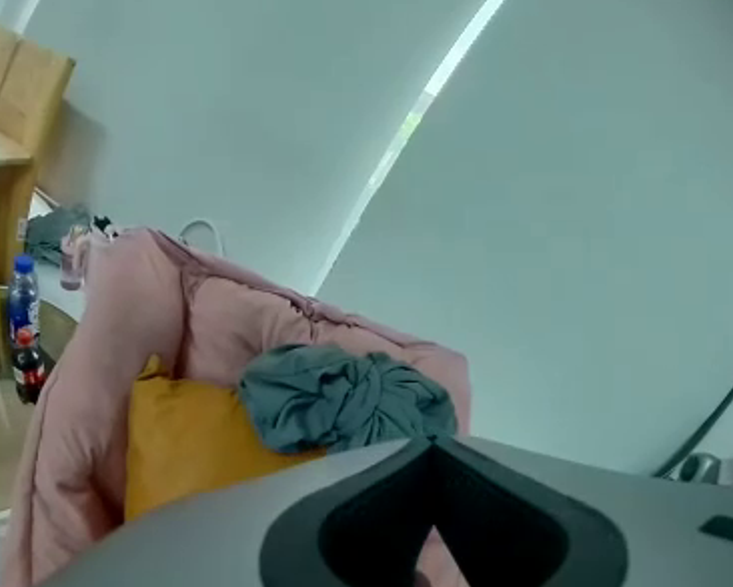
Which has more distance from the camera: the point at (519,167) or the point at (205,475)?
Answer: point at (519,167)
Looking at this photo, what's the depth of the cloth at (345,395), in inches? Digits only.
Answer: 14.6
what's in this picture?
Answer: A pink padded sofa or chair with a yellow cushion and a bunched-up grey-green cloth on it, seen past a gripper, with bottles off to the left.
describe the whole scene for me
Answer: The camera looks past a grey and black gripper at a pink padded seat holding a mustard cushion and a crumpled grey-green cloth. On the left are two bottles, one with a blue cap and one with a red cap, near a wooden piece of furniture. Behind it all is a pale wall or curtain with a bright strip of light running through it.
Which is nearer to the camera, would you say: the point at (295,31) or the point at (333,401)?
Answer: point at (333,401)
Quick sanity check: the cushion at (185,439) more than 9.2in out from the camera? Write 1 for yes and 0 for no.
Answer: 1
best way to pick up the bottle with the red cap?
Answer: Grip its sides gently, keep it upright
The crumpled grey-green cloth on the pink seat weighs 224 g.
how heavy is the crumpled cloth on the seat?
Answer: The cloth weighs 224 g.
